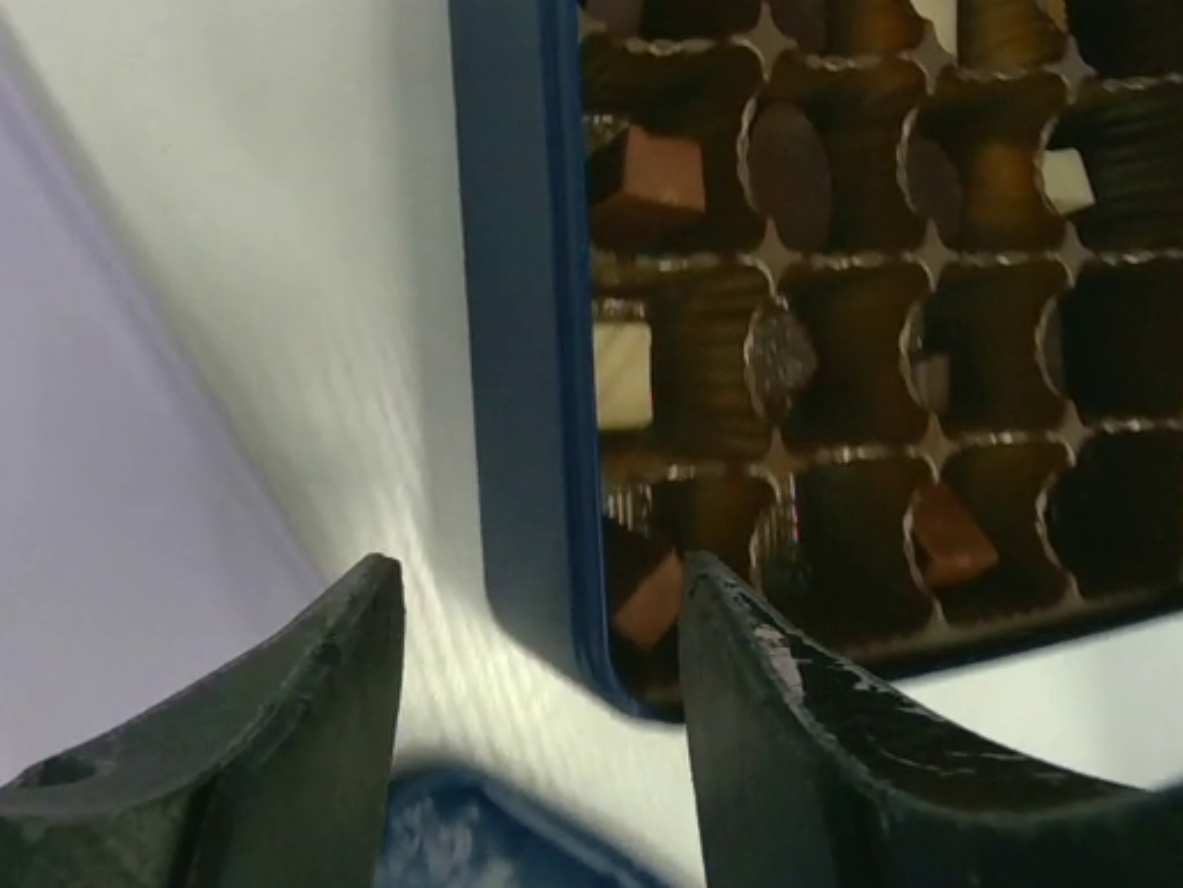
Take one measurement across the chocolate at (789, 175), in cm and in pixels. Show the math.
Physical size ≈ 3.2 cm
Edge pixels: (781, 104), (799, 251)
Size in the image = √((799 − 781)² + (251 − 104)²) = 148 px
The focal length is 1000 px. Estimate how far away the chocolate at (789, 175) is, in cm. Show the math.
Distance = focal length × physical size / size in the image = 1000 × 3.2 / 148 = 21.6 cm
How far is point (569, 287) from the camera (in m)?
0.175
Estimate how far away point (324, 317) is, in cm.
21.4
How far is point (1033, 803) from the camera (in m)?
0.061
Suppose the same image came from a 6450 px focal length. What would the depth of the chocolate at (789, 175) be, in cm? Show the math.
Distance = focal length × physical size / size in the image = 6450 × 3.2 / 148 = 139.5 cm
